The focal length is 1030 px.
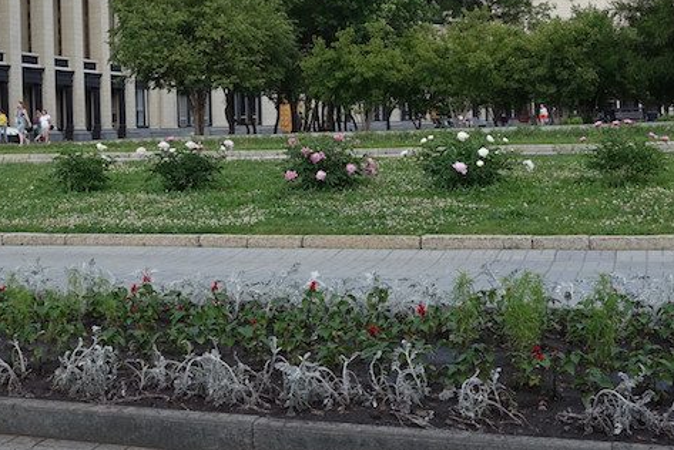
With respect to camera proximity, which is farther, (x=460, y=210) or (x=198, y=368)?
(x=460, y=210)

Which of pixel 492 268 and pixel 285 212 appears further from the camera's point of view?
pixel 285 212

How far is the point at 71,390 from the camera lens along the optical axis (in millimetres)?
6242

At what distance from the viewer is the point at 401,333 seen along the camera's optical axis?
6.99 metres

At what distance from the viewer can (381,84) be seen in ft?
135

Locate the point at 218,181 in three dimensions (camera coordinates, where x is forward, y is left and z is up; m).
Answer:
(19.52, 2.25, 0.82)

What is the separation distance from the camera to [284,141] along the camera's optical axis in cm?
2813

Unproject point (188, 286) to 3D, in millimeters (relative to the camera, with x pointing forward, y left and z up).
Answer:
(8678, 1248, -522)

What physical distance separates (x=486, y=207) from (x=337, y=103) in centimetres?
2862

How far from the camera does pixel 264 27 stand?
3956 cm

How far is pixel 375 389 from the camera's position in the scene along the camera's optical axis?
5.95 meters

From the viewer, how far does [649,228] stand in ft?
45.0

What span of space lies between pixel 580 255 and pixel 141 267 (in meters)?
5.25

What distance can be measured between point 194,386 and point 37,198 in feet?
43.9

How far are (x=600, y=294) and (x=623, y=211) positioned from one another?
8.56 meters

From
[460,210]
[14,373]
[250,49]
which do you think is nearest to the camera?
[14,373]

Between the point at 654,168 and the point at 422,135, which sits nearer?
the point at 654,168

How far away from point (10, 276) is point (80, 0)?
56906 mm

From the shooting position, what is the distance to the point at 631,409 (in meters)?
5.41

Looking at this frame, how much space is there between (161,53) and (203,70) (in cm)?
167

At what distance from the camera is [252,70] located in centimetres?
3889

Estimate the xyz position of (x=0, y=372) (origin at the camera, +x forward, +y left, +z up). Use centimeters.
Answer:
(645, 213, -94)

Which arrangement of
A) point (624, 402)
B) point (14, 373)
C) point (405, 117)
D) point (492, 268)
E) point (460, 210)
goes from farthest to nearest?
point (405, 117) > point (460, 210) > point (492, 268) > point (14, 373) > point (624, 402)
